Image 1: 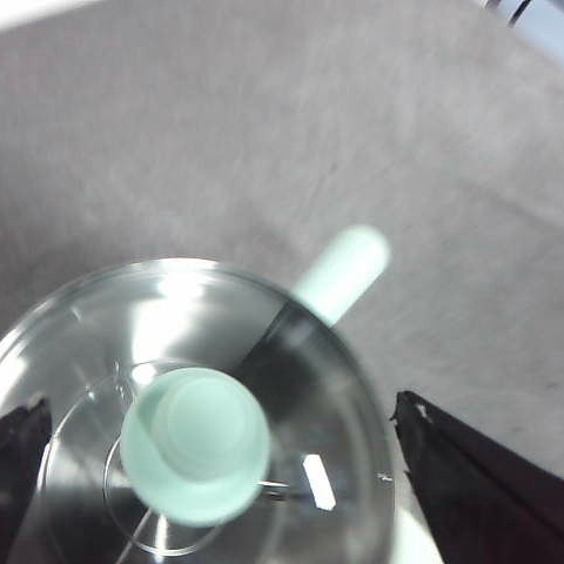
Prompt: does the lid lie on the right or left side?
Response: left

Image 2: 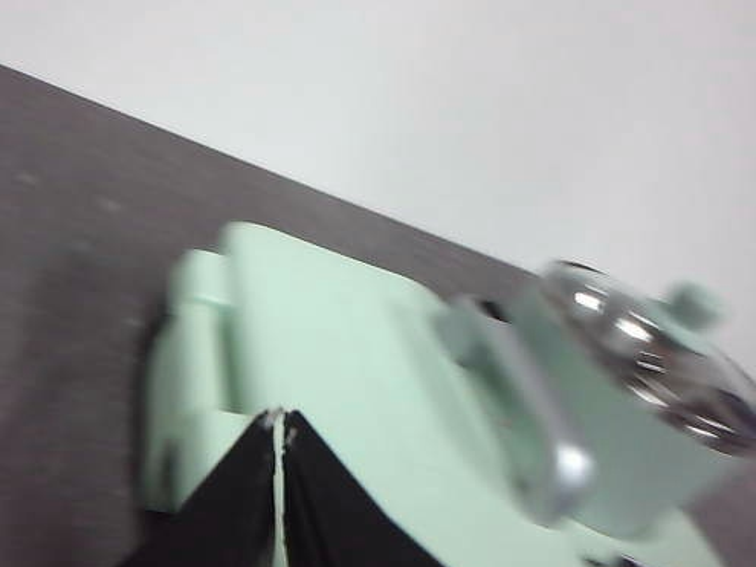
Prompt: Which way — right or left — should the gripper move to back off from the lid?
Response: left

